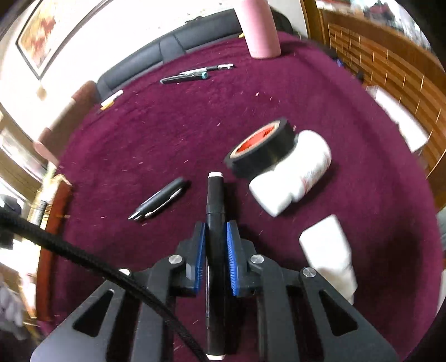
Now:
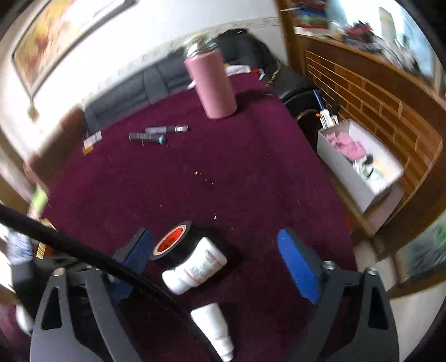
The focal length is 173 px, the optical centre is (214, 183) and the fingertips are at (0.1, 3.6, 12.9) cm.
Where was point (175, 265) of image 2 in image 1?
[272, 165]
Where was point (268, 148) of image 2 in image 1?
[325, 78]
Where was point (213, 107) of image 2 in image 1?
[261, 47]
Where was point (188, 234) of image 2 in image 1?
[285, 128]
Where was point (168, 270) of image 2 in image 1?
[261, 174]
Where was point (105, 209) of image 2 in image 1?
[135, 144]
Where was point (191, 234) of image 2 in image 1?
[286, 130]
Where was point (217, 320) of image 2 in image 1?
[342, 239]
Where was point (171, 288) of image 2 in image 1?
[264, 205]
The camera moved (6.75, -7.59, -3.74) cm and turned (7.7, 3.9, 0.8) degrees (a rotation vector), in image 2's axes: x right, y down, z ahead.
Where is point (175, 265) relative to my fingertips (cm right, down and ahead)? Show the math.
Same point in image 1: (272, 165)
Lens distortion: too large to triangulate
Depth ~ 14.8 cm
Right of the camera ~ -3.7 cm
Down from the camera ~ 7.9 cm
Offset = (right, down, depth) - fingertips = (-3.7, 7.9, 14.8) - (0.1, 3.6, 12.9) = (-3.8, 4.3, 1.9) cm
Would closing now pinch that exact spot? no
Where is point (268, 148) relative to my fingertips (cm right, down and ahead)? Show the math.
Same point in image 1: (325, 78)
Lens distortion: too large to triangulate
Depth ~ 24.6 cm
Right of the camera ~ 8.0 cm
Down from the camera ~ -5.3 cm
Offset = (right, down, depth) - fingertips = (8.0, -5.3, 24.6) - (0.1, 3.6, 12.9) = (7.9, -8.9, 11.7) cm
Would closing now pinch that exact spot? no
